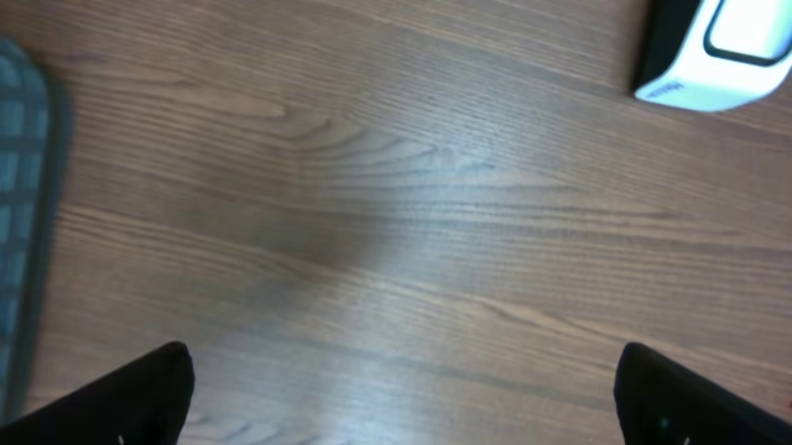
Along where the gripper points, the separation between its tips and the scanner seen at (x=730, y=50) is 10.2 inches.
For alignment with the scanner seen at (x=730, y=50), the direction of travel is right.
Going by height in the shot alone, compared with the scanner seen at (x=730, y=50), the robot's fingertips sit lower.
